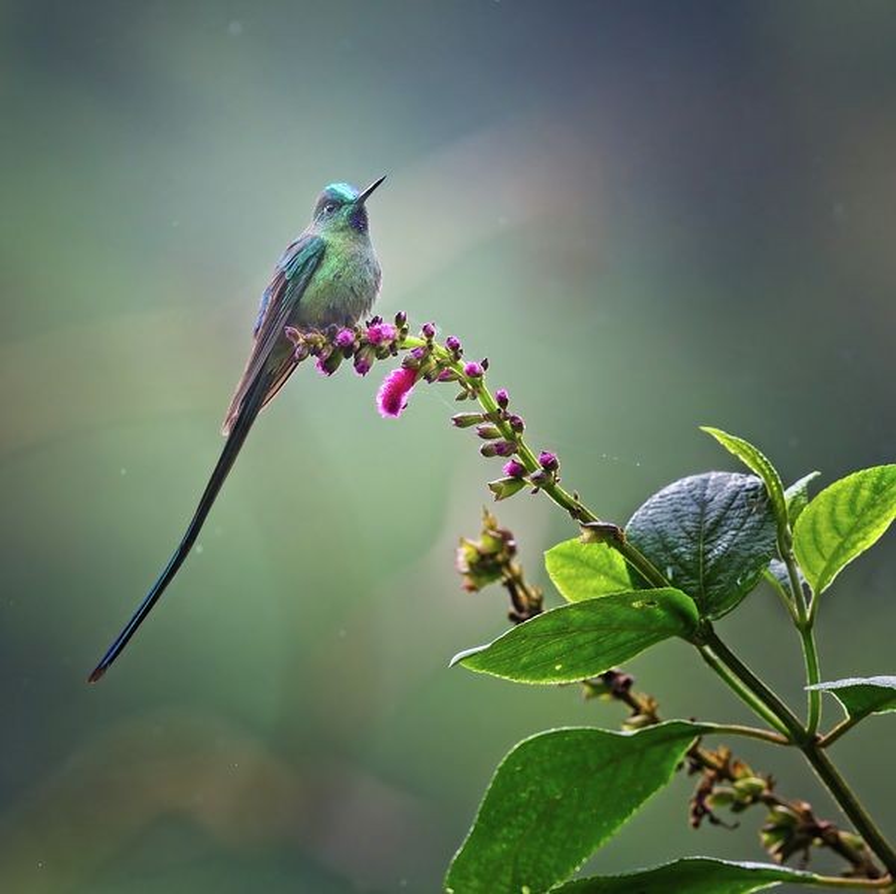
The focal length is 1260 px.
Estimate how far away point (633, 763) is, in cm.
23.3
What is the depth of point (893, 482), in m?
0.245
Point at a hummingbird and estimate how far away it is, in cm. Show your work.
Location: (303, 306)
Endpoints: (93, 682), (384, 176)
Size in the image = sqrt((384 - 93)^2 + (682 - 176)^2) = 584 px
Actual size: about 18.0 cm
Distance = focal length * actual size / size in the image = 1260 * 18.0 / 584 = 38.8 cm
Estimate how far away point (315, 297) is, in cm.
38.5
